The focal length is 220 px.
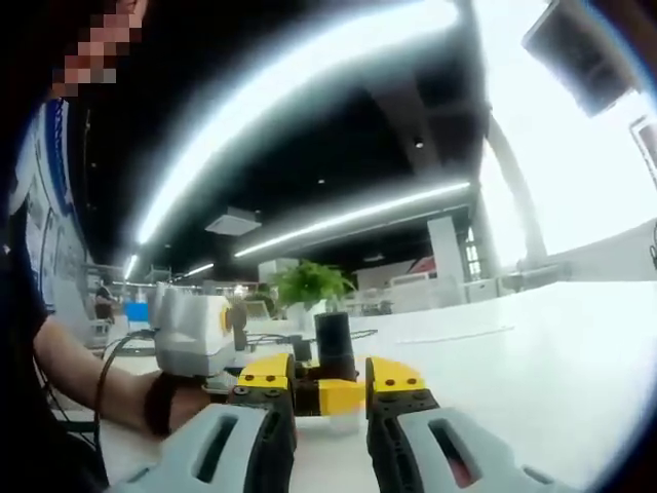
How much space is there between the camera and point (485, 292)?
2166mm

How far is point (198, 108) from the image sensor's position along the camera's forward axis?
144.5 centimetres

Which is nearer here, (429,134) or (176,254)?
(429,134)

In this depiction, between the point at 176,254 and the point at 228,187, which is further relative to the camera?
the point at 176,254

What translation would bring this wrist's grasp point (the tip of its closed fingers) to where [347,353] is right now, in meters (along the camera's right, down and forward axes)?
(-0.003, 0.035, 0.053)

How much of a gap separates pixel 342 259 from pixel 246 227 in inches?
93.99

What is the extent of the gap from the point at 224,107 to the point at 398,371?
92.23 inches

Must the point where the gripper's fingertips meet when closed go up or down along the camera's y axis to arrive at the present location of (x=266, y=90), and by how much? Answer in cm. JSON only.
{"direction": "up", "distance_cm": 151.1}

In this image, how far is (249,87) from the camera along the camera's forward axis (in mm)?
1386

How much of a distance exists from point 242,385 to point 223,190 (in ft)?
11.340

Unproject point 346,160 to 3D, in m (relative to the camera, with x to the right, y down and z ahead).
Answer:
(0.107, -1.247, 2.739)

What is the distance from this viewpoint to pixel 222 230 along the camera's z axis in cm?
387.9

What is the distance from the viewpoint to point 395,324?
0.744 metres

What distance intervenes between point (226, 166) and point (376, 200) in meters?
2.571

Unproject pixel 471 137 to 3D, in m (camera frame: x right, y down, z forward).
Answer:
(1.843, -1.612, 2.274)

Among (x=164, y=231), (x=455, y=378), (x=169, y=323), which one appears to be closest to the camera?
(x=169, y=323)

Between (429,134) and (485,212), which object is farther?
(485,212)

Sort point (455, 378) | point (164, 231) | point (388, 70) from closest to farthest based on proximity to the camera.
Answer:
point (455, 378) < point (388, 70) < point (164, 231)

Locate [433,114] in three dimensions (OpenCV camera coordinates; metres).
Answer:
(1.108, -1.619, 1.974)

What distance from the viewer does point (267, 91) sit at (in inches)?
57.98

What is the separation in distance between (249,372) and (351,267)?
16.833 feet

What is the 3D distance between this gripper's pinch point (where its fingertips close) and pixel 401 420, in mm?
71

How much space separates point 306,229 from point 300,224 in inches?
7.28

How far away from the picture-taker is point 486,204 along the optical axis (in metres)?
3.091

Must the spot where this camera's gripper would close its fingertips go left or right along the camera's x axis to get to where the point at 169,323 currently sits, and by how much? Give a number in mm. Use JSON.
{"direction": "left", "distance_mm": 139}

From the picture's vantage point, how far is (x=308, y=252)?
5.395m

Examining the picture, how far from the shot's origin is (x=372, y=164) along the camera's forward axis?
2869 mm
